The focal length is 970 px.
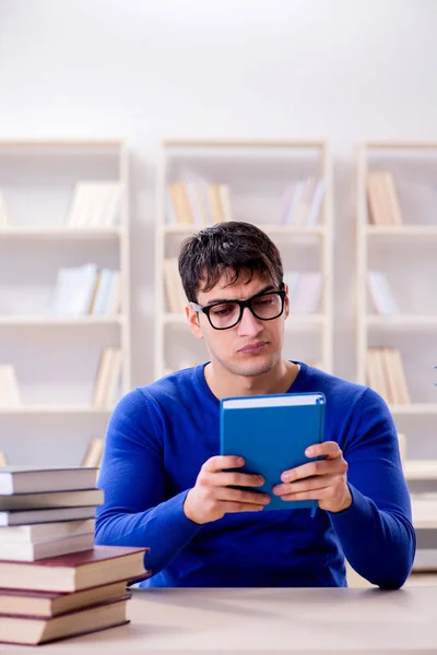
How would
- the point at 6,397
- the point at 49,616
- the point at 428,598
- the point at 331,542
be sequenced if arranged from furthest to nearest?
the point at 6,397
the point at 331,542
the point at 428,598
the point at 49,616

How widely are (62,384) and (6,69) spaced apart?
1.55 metres

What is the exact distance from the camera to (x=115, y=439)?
1828mm

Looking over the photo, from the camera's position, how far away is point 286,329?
15.5 feet

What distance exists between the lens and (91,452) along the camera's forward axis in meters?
4.50

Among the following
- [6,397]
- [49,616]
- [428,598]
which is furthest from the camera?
[6,397]

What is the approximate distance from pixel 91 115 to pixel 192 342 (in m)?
1.21

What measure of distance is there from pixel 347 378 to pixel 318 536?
3.04 m

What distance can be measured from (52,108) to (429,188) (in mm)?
1884

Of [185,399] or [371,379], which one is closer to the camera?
[185,399]

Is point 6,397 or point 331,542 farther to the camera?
point 6,397

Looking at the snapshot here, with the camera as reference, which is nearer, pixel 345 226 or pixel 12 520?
pixel 12 520

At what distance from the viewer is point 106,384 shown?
4.49m

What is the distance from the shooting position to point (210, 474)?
1407 millimetres

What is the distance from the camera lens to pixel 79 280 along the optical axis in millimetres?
4461

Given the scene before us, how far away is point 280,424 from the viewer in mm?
1337

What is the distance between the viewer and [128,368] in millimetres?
4438

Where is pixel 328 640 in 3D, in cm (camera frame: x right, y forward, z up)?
(14, 120, -39)

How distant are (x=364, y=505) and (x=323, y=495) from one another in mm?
157

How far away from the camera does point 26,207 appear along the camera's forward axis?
184 inches

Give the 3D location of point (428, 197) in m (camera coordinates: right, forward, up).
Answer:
(1.04, 4.79, 0.64)

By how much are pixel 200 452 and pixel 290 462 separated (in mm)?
452

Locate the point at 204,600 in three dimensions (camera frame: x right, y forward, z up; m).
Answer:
(-0.02, 1.45, -0.41)
